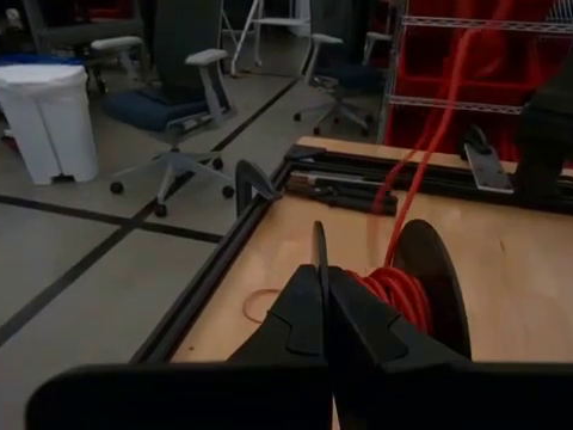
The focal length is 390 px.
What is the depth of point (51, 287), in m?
1.493
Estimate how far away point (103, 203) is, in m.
2.037
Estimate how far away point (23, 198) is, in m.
2.063
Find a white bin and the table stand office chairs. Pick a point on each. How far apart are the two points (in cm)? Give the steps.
White bin: at (49, 114), depth ≈ 200.5 cm
Table stand office chairs: at (177, 102), depth ≈ 190.5 cm
Difference in the image plane ≈ 70.5 cm
Depth difference = 200.5 − 190.5 = 10.0 cm
Straight-line distance = √(difference in the image plane² + depth difference²) = √(70.5² + 10.0²) = 71.2 cm
